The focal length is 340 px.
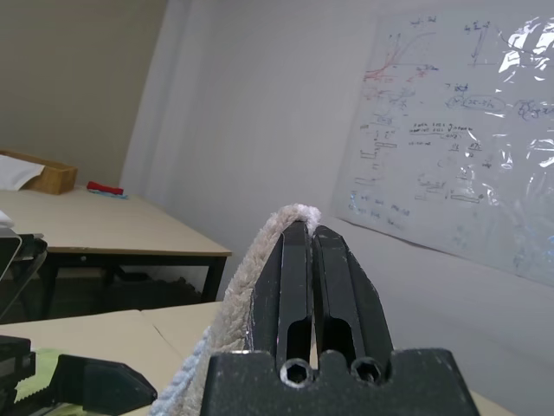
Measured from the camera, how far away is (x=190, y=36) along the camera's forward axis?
242.2cm

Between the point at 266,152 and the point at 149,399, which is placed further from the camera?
the point at 266,152

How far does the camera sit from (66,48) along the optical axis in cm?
204.5

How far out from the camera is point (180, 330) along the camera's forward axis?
2.496ft

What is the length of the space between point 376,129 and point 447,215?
18.36 inches

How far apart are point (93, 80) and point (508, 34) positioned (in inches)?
87.99

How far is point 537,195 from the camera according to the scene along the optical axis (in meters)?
1.062

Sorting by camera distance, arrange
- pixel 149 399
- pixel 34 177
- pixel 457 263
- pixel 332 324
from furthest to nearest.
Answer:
pixel 34 177
pixel 457 263
pixel 149 399
pixel 332 324

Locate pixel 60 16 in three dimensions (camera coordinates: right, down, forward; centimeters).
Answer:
(-126.2, -114.0, 199.1)

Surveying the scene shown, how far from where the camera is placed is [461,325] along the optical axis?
1.141 metres

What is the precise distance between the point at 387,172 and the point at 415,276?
423 mm

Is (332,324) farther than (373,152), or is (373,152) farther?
(373,152)

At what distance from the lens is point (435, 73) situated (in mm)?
1327

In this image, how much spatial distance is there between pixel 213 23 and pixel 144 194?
1295 mm

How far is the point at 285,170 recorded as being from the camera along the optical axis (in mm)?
1746

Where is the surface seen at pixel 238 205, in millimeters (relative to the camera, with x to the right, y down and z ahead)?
(-198, -20, 1934)

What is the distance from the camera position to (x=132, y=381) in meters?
0.209

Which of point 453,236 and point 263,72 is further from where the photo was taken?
point 263,72

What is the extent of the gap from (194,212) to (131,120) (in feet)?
2.821

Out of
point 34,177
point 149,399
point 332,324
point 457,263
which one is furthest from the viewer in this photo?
point 34,177

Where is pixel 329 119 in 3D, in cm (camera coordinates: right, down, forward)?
(26.5, -42.7, 161.5)

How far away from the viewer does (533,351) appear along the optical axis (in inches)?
39.85

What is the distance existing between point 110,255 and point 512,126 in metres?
1.433
